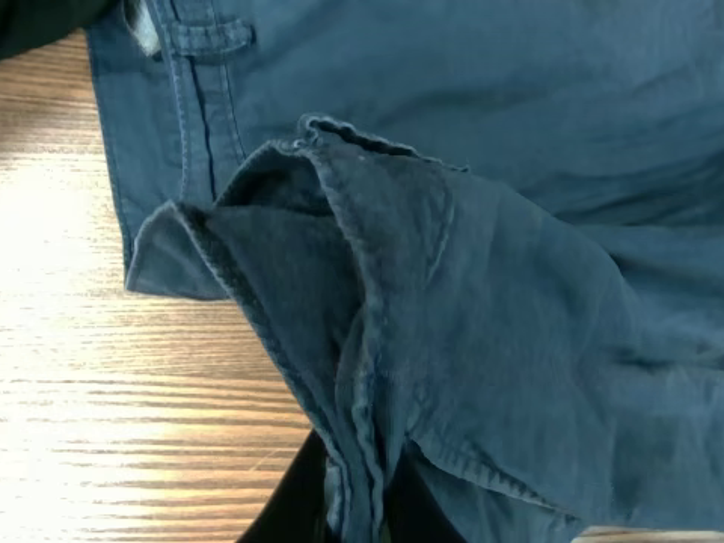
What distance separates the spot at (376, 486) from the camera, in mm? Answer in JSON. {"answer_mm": 69}
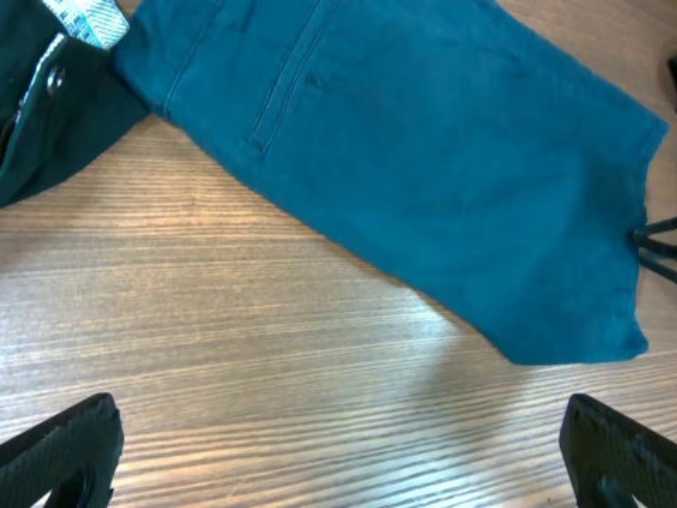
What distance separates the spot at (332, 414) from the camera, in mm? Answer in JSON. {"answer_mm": 322}
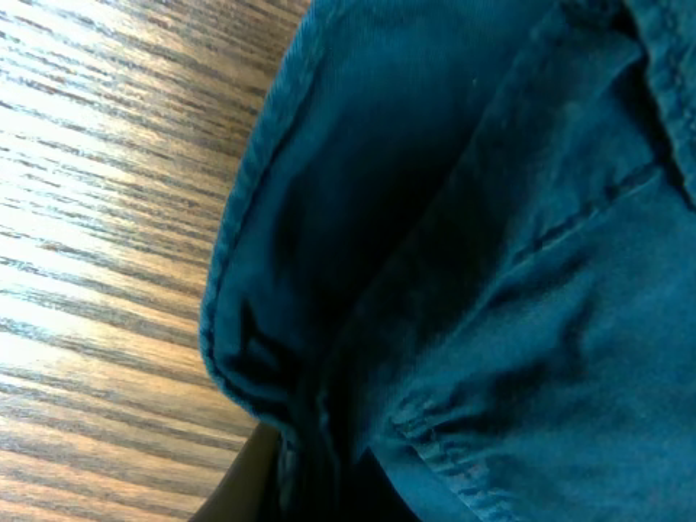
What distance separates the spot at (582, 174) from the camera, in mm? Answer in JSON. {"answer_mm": 87}
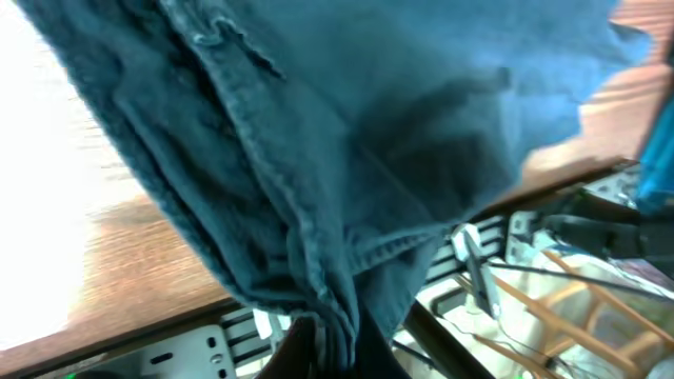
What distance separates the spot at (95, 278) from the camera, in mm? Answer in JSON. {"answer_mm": 234}
